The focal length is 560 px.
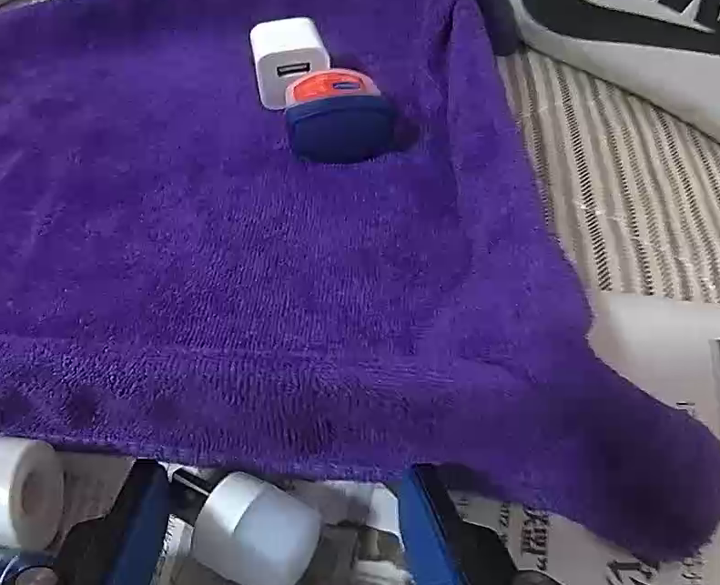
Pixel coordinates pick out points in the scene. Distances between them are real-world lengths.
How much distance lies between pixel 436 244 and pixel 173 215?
3.33 inches

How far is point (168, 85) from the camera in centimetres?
22.2

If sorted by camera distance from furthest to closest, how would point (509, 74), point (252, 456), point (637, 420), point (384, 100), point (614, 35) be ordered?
1. point (509, 74)
2. point (614, 35)
3. point (384, 100)
4. point (252, 456)
5. point (637, 420)

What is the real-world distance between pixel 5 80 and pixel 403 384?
270 millimetres

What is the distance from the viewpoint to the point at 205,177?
0.607ft

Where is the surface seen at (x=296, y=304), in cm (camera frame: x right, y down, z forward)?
(-1.7, 0.3, 15.3)

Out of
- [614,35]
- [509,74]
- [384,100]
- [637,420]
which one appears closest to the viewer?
[637,420]

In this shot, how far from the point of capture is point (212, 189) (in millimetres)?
182

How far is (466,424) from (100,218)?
13.8 centimetres

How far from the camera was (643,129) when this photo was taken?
0.216 metres

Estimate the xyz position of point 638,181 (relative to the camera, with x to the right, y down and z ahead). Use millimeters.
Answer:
(108, -44, 195)

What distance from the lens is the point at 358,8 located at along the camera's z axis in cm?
22.7

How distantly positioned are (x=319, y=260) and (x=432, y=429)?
0.071m

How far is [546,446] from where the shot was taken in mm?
108

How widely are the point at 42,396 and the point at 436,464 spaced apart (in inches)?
3.52

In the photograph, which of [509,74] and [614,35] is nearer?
[614,35]

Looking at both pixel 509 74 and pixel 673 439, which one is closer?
pixel 673 439

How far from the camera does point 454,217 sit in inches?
6.72

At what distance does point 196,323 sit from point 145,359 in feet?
0.148

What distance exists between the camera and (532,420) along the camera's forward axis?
0.345 feet

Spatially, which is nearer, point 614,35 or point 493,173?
point 493,173

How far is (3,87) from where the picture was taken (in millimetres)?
236

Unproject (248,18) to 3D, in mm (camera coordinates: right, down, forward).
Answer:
(-48, -128, 234)
